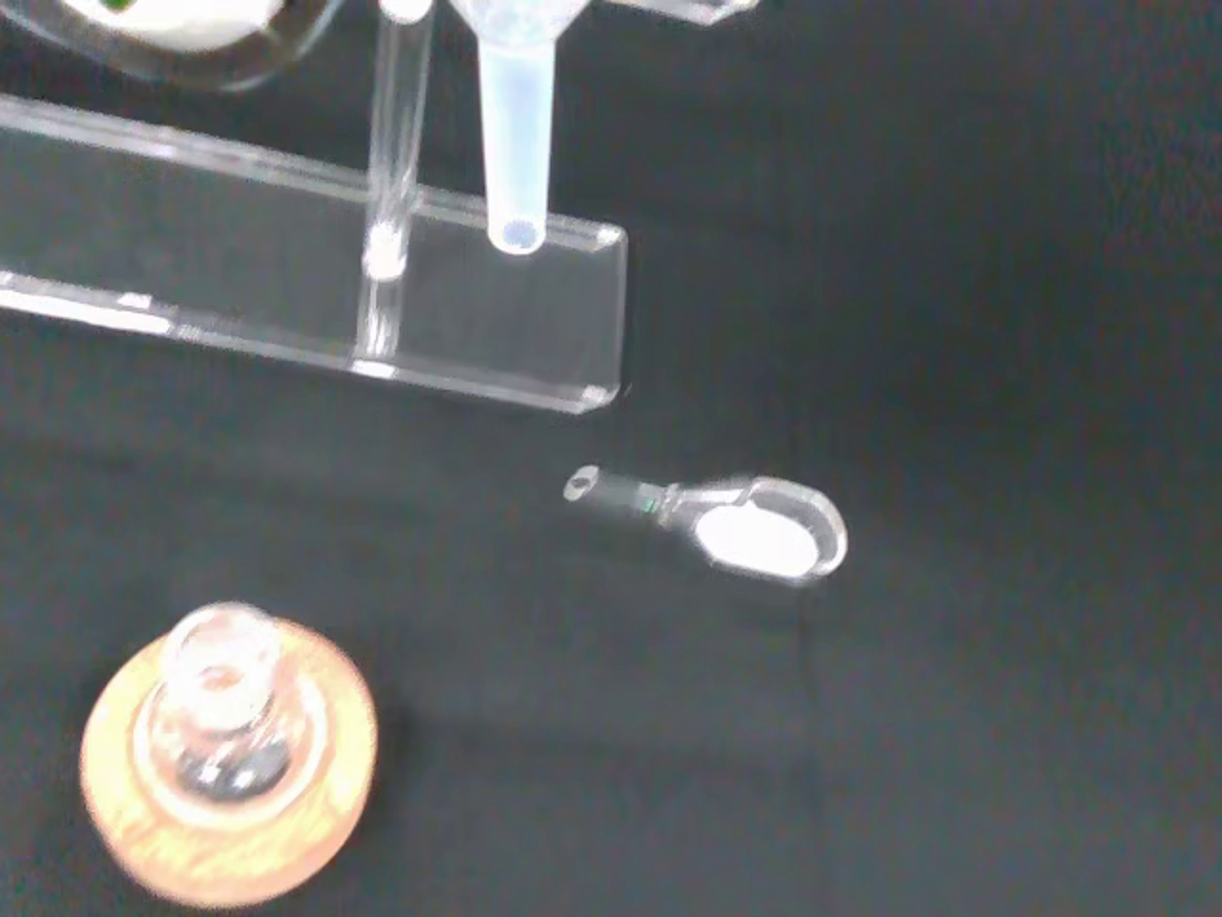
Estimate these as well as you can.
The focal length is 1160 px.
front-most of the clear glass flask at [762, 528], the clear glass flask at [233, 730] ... the clear glass flask at [233, 730]
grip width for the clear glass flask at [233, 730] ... 49 millimetres
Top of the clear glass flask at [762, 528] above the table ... 23 millimetres
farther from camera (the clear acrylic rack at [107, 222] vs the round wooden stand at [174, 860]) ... the clear acrylic rack
